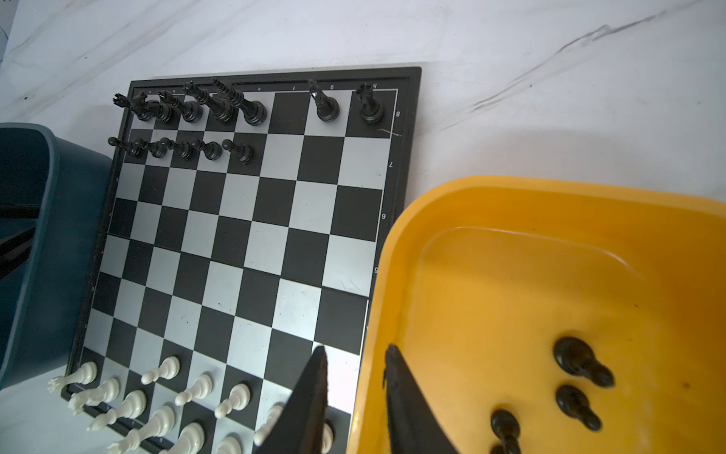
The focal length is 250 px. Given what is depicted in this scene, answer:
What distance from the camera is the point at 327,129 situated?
0.201 m

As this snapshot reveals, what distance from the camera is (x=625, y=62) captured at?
0.539ft

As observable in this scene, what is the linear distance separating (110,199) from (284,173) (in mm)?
213

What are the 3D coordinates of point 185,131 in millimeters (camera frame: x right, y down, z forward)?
(-164, -76, 249)

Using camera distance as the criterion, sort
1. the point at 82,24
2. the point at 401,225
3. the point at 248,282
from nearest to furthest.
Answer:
the point at 401,225 → the point at 248,282 → the point at 82,24

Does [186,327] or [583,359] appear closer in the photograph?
[583,359]

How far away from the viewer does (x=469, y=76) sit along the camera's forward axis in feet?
0.634

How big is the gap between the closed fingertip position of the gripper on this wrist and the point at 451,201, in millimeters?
89

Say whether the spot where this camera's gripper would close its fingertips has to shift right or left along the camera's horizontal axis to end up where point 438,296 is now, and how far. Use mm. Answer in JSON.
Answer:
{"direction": "right", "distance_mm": 61}

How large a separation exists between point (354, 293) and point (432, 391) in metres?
0.080

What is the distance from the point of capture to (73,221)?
0.250 m

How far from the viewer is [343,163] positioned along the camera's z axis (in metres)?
0.194

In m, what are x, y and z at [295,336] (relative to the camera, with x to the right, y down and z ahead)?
(-0.043, 0.084, 0.189)

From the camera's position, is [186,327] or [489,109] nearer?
[489,109]

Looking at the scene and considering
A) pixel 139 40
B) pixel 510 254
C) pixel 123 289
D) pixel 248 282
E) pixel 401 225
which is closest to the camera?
pixel 401 225

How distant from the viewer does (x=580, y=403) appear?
0.142 metres

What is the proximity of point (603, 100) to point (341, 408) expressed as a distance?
259 mm

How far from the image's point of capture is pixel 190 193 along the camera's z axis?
23.7 centimetres

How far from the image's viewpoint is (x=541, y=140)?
0.174m

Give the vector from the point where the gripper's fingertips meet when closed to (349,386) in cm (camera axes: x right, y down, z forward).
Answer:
(-0.1, 5.9, 7.8)

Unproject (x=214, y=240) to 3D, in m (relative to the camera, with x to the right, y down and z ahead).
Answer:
(-0.121, 0.021, 0.222)

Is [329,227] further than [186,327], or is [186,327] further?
[186,327]

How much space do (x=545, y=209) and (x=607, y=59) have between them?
0.121m

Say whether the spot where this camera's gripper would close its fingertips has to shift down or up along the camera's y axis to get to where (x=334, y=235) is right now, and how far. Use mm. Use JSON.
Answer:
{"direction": "up", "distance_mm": 36}

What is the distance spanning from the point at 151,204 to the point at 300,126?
172 millimetres

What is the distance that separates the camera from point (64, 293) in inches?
9.90

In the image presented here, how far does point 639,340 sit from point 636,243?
54mm
